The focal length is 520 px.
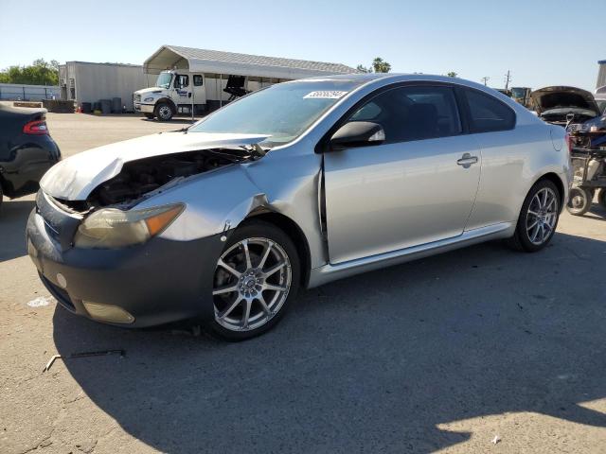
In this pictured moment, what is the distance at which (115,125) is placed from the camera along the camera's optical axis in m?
23.2

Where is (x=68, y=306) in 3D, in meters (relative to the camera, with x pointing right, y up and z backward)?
(-1.36, -0.46, -3.00)

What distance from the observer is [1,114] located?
19.5 ft

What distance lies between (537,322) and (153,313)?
100 inches

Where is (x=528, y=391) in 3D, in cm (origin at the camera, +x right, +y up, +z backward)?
(119, -86, -273)

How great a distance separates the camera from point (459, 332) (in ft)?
11.1

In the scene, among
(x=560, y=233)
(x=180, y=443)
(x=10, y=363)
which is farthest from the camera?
(x=560, y=233)

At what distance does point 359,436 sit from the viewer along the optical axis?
234cm

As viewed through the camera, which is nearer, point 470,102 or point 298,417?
point 298,417

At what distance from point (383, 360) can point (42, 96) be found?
69008 millimetres

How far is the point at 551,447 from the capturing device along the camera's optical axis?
231 centimetres

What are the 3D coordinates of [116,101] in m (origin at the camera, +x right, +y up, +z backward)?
(-12.22, 8.24, -34.09)

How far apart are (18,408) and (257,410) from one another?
115 centimetres

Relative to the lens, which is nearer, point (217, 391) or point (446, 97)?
point (217, 391)

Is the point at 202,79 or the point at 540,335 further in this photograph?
the point at 202,79

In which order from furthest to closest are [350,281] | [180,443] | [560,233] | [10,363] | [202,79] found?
1. [202,79]
2. [560,233]
3. [350,281]
4. [10,363]
5. [180,443]

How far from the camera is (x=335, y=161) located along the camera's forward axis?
11.2 ft

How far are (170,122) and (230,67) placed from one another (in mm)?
4494

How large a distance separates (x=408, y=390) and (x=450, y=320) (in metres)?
0.99

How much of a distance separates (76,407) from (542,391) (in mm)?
2373

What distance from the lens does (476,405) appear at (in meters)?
2.60

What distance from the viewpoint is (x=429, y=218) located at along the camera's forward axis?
397 centimetres

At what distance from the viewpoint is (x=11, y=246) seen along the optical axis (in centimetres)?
505
